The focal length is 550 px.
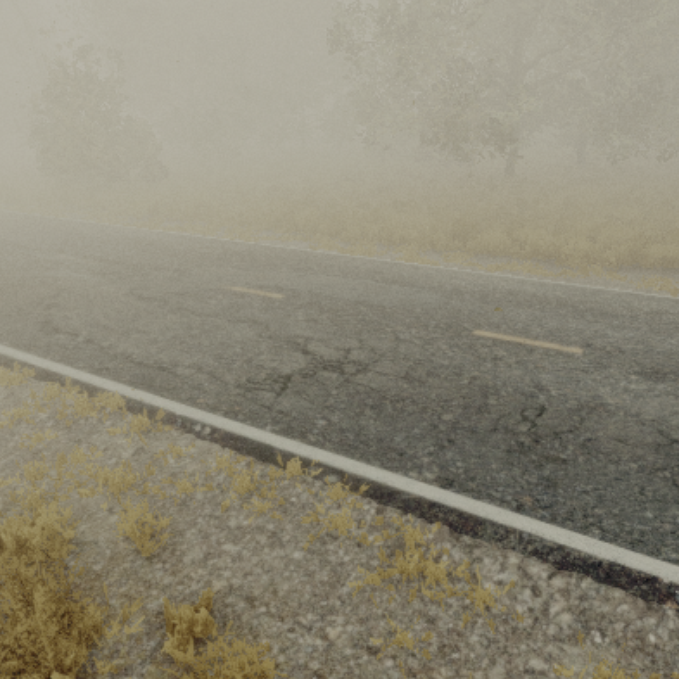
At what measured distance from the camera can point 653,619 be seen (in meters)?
3.77

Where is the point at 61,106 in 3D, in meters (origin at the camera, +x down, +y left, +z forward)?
(-8.68, 10.41, 21.25)

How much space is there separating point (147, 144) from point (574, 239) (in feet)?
67.3

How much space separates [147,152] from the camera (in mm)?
25172

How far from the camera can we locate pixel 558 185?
21.8 m

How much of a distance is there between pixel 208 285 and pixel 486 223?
8.69m

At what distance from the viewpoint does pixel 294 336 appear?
26.8 feet

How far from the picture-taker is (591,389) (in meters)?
6.46

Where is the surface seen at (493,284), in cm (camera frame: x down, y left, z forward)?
(-104, -294, 1060)

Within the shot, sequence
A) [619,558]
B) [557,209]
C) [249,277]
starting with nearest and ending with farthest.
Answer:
[619,558] → [249,277] → [557,209]

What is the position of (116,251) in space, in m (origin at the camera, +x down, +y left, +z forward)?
(-2.07, 5.30, 13.33)

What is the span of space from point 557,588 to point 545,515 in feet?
2.21

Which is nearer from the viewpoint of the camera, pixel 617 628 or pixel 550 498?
pixel 617 628

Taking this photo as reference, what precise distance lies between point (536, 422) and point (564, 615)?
2342mm

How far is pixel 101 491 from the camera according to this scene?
17.2 feet

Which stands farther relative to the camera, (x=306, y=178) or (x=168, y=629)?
(x=306, y=178)

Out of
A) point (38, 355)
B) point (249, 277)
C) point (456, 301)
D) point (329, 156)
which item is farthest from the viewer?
point (329, 156)

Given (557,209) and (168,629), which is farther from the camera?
(557,209)

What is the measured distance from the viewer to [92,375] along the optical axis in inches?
288

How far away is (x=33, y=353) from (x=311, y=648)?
20.9 ft

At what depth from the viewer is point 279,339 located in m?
8.09
